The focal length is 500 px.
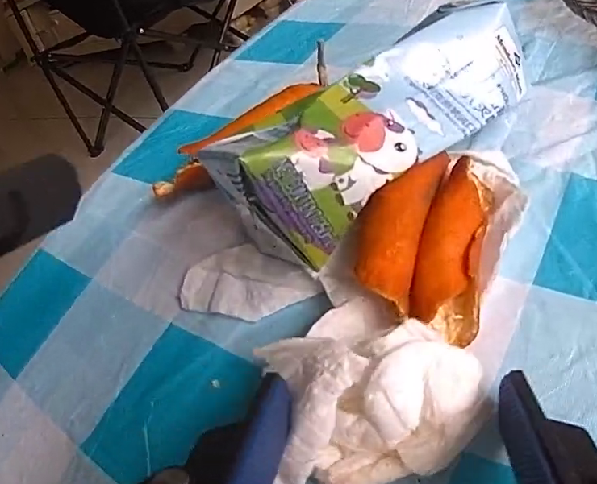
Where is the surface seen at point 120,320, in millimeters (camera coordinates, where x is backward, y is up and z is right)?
(-178, -29, -68)

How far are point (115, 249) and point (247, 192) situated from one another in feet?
0.305

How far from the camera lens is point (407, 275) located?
0.432ft

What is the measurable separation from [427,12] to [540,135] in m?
0.149

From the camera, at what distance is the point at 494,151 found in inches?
6.93

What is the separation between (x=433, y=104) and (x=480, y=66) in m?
0.028

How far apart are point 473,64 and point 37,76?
2.759 m

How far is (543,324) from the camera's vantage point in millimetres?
125

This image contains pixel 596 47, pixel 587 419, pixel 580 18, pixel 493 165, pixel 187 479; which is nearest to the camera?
pixel 187 479

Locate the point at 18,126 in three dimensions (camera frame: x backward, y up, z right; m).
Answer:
(-1.915, 0.513, -1.268)

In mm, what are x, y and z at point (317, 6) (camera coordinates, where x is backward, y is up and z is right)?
(-335, 172, 8)

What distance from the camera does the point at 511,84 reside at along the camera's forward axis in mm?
165

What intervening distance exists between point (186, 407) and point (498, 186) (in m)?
0.120

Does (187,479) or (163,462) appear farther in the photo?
(163,462)

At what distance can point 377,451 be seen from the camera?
110mm

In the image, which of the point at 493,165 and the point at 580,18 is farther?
the point at 580,18

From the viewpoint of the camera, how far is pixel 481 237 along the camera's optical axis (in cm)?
13.7

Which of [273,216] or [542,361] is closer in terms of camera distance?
[542,361]

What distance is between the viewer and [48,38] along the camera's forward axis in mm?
2092

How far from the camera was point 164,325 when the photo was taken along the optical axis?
0.170 metres

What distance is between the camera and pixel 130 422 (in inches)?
5.76

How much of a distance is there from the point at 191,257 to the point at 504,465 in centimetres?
13.4

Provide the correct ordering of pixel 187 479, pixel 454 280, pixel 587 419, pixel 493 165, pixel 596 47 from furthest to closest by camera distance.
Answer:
pixel 596 47 > pixel 493 165 > pixel 454 280 > pixel 587 419 > pixel 187 479
